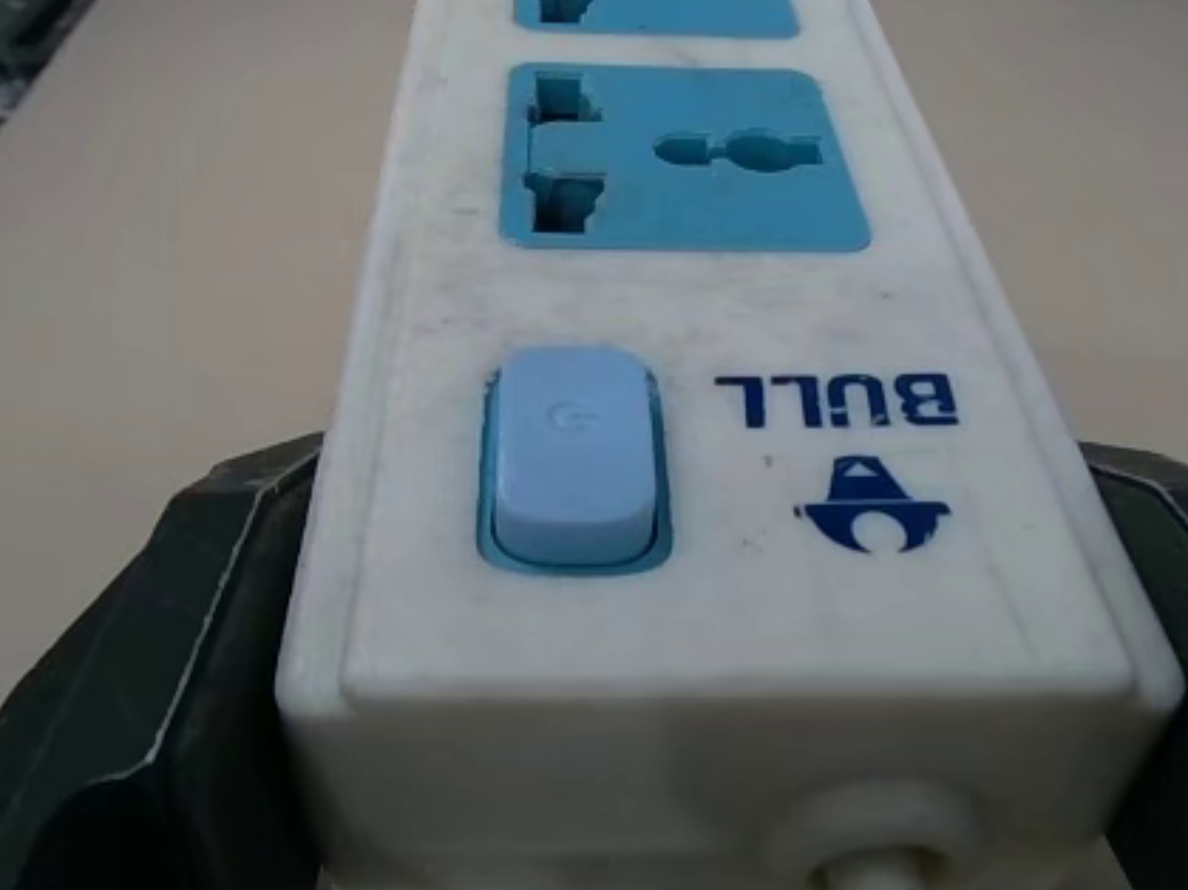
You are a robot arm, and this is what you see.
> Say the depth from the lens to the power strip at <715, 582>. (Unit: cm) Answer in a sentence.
The z-distance from the camera to the power strip at <715, 582> is 6.6 cm.
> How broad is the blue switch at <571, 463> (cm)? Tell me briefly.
For the blue switch at <571, 463>, the width is 1.0 cm.
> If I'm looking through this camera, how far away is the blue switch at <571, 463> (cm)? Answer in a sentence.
Measured from the camera, the blue switch at <571, 463> is 6.8 cm away.
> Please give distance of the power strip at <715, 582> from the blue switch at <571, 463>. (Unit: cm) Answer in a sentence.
From the power strip at <715, 582> to the blue switch at <571, 463> it is 1.1 cm.
